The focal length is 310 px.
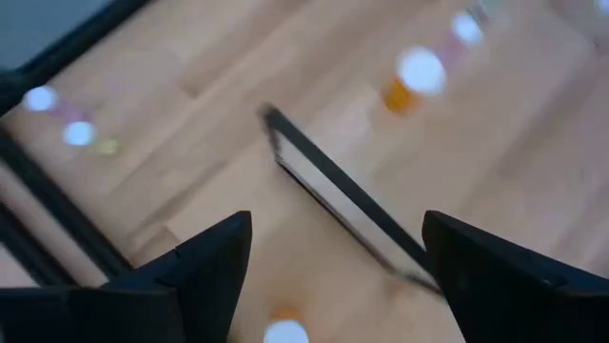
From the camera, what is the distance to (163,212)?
370 millimetres

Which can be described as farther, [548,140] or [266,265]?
[548,140]

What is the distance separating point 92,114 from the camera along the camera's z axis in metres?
0.381

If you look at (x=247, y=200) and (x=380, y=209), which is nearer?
(x=380, y=209)

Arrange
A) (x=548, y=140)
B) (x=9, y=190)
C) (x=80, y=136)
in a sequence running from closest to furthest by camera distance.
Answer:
(x=80, y=136)
(x=9, y=190)
(x=548, y=140)

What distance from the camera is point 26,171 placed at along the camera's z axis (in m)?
0.351

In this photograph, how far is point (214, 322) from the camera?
3.05 inches

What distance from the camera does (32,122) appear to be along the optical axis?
0.374 m

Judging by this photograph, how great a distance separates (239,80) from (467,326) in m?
0.386

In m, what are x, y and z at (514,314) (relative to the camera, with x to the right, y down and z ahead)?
(0.044, 0.030, 0.064)

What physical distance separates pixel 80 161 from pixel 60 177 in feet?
0.095

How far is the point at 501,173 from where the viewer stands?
41.5 centimetres

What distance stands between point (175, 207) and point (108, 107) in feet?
0.505

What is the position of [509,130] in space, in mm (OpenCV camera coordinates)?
(250, -55, 377)

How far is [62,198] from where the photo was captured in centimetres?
35.3

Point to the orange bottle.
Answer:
(284,331)

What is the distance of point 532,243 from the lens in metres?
0.404

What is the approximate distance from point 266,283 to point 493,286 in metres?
0.327
